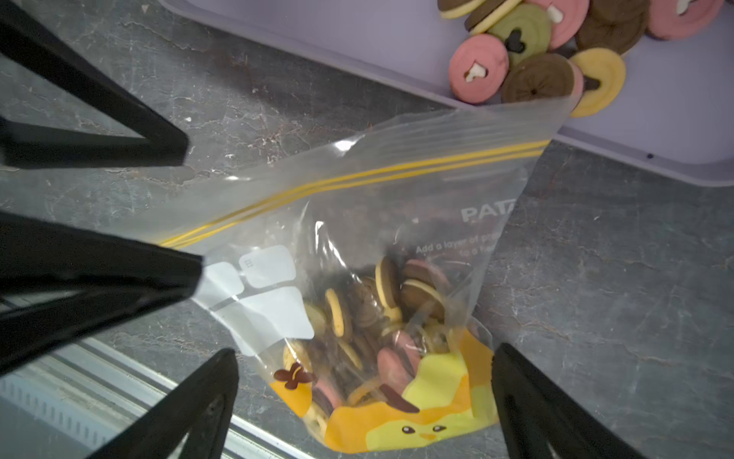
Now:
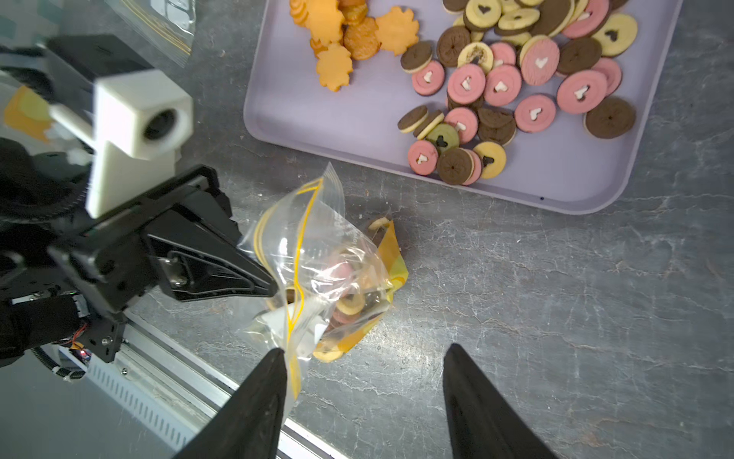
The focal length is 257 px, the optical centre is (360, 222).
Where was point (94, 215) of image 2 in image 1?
out of view
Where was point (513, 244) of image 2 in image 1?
[587, 222]
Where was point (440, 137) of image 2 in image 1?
[517, 31]
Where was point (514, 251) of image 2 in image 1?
[586, 232]
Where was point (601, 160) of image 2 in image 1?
out of view
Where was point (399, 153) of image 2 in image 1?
[431, 60]
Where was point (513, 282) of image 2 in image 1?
[576, 275]
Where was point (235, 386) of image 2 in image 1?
[172, 385]
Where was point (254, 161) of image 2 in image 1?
[172, 56]
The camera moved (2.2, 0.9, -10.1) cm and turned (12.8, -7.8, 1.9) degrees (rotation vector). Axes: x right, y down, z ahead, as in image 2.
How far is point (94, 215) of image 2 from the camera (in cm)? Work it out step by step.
Same point in image 1: out of view, so can't triangulate
Depth by eye ≈ 14.4 cm
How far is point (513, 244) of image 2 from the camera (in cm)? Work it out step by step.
Same point in image 1: (587, 222)
Lens distortion: small
Corrected for the turn = (587, 222) rotated by (-12.8, 7.8, -1.9) degrees = (666, 275)
Disparity in x = 666 − 513 = 153 px
Pixels from centre = 666 − 360 = 306 px
Depth = (focal length × move right − pixels from centre × move ahead) ÷ disparity = (257 × 2.2 − 306 × (-10.1)) ÷ 153 = (565.4 − (-3090.6)) ÷ 153 = 3656 ÷ 153 = 23.9 cm
